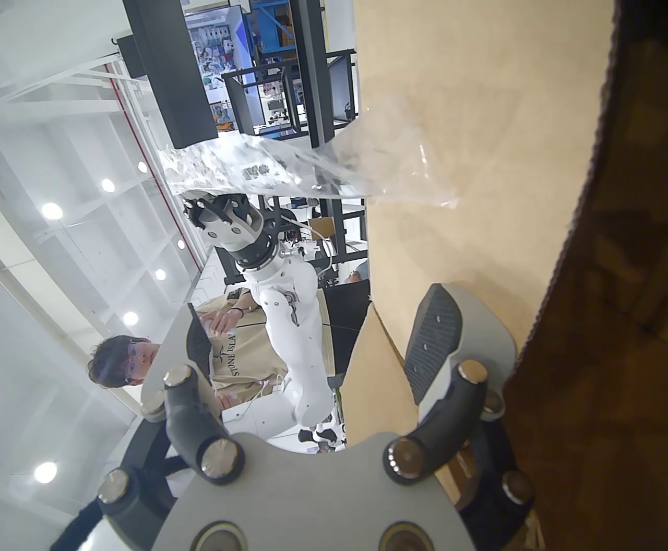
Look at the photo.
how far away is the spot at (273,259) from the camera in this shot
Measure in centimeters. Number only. 35.9
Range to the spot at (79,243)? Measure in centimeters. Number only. 308.8
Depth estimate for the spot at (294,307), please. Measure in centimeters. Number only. 41.0
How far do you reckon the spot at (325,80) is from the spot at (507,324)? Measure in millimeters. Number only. 617
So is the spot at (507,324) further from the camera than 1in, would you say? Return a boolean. true
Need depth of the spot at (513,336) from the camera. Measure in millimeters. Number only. 71
